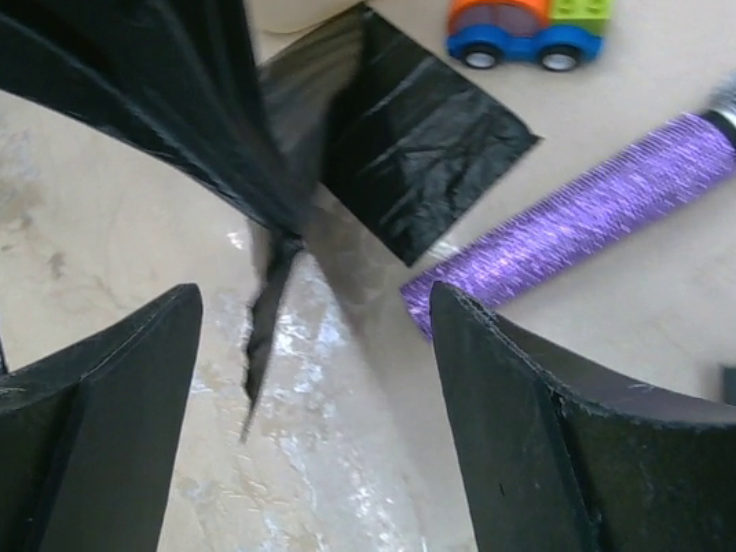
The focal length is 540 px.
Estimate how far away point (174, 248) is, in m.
0.40
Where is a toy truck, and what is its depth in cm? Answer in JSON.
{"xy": [534, 14], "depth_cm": 32.3}
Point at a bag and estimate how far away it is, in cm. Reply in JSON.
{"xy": [417, 139], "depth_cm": 36.6}
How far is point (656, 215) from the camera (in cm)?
28.0
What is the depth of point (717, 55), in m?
0.32
